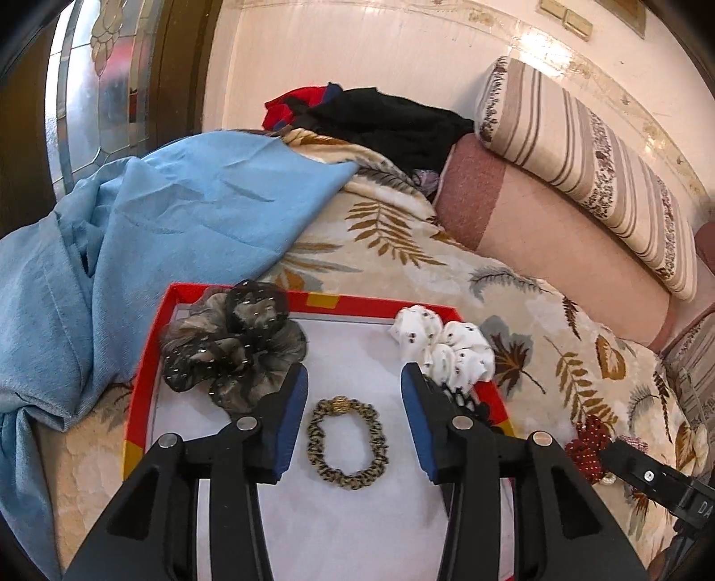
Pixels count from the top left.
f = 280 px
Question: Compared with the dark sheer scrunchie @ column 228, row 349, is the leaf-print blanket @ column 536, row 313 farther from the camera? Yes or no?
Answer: yes

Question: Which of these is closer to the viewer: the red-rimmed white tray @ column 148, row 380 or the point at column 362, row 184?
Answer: the red-rimmed white tray @ column 148, row 380

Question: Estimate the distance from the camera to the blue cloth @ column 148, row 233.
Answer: approx. 22.2 cm

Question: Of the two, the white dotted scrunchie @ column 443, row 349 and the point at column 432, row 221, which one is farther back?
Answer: the point at column 432, row 221

